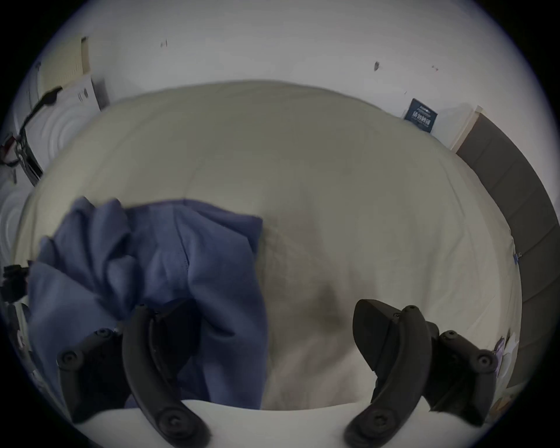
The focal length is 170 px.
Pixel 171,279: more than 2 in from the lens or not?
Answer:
Yes
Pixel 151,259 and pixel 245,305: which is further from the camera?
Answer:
pixel 151,259
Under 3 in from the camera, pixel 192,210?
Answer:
No
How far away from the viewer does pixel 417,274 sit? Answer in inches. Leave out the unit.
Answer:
4.9
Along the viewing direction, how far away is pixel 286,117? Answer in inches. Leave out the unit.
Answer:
10.3
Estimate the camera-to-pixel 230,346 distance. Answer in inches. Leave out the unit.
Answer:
2.5
